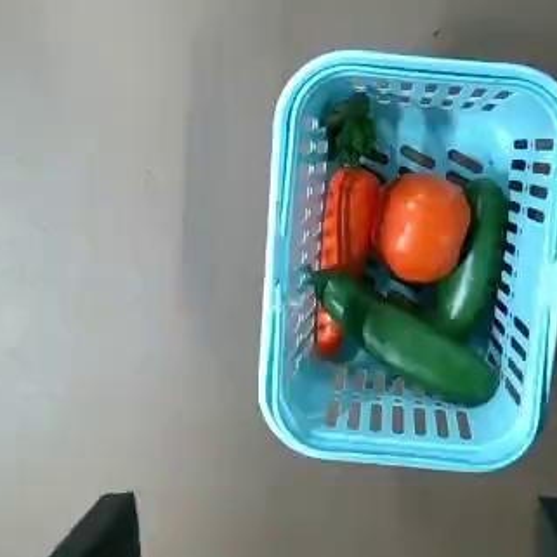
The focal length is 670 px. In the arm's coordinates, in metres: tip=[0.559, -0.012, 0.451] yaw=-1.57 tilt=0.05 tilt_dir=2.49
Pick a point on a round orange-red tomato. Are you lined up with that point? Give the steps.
Round orange-red tomato: at (422, 226)
Spot straight below the gripper: (383, 261)
Gap right in the image ≈ 0.031 m
Gap up in the image ≈ 0.028 m
Image right, in the arm's axes = (cos(yaw), sin(yaw)) = (cos(-1.57), sin(-1.57)) = (0.001, -1.000)
Image up, in the arm's axes = (-sin(yaw), cos(yaw)) = (1.000, 0.001)
Move = gap right * image right + gap up * image up = 0.031 * (0.001, -1.000) + 0.028 * (1.000, 0.001) = (0.028, -0.031) m
New position = tip + move = (0.559, -0.012) + (0.028, -0.031) = (0.587, -0.043) m
Length of the move = sqrt(0.028^2 + (-0.031)^2) = 0.042 m
Lined up (within 0.02 m)? 0.042 >= 0.02, so no
